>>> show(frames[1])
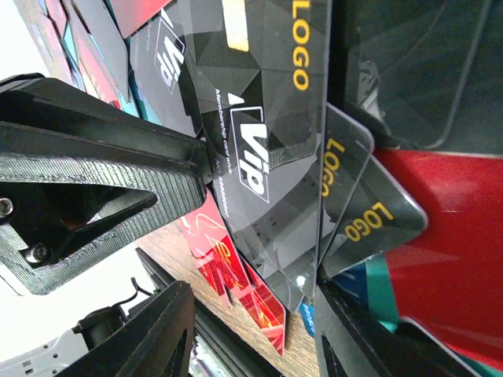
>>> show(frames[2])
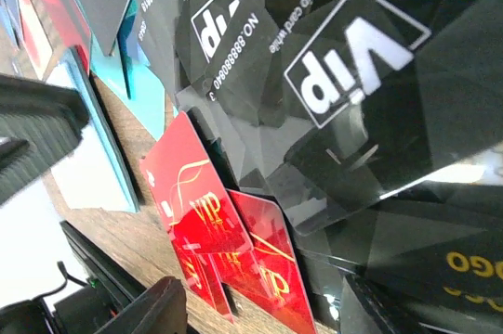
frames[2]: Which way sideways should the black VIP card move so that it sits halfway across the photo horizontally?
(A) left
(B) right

A

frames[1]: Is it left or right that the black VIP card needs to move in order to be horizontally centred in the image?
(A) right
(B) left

B

